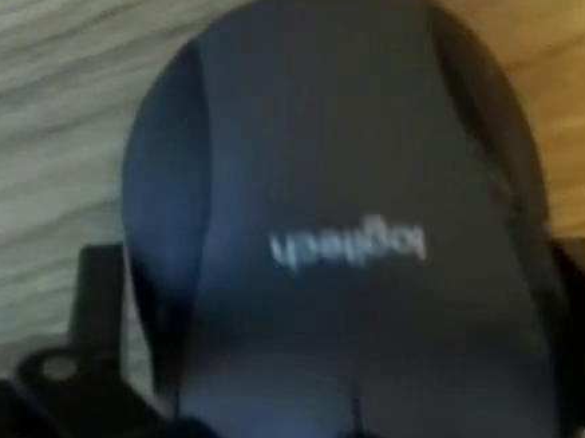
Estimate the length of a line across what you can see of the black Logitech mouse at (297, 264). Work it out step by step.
Actual size ≈ 6.0 cm
Edges: (135, 291), (547, 223)
Size in pixels = √((547 − 135)² + (291 − 223)²) = 418 px
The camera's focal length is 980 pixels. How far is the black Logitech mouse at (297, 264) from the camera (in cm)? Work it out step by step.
Distance = focal length × actual size ÷ size in pixels = 980 × 6.0 ÷ 418 = 14.1 cm
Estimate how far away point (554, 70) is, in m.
0.163
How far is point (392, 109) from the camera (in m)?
0.142
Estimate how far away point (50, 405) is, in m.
0.112
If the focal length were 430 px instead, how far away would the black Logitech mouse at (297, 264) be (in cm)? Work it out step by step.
Distance = focal length × actual size ÷ size in pixels = 430 × 6.0 ÷ 418 = 6.2 cm
